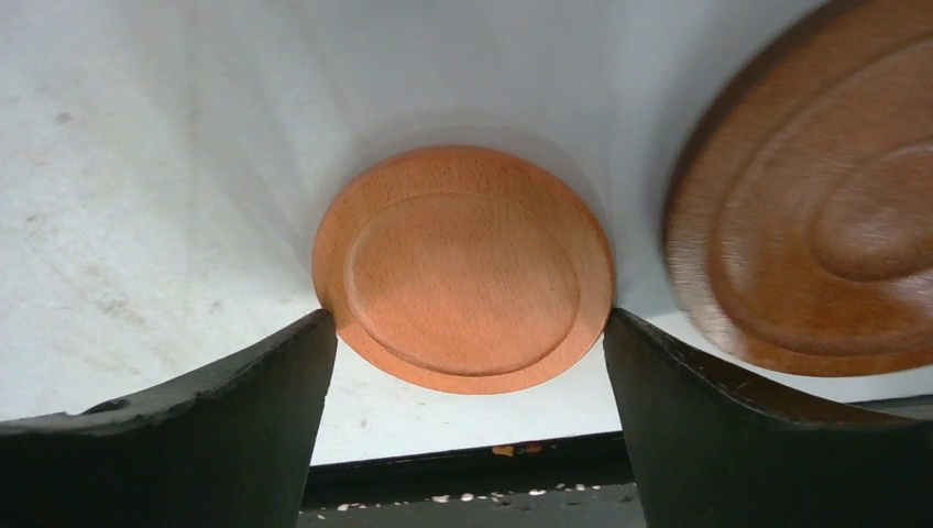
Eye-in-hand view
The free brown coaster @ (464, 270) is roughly 0.087 meters across.
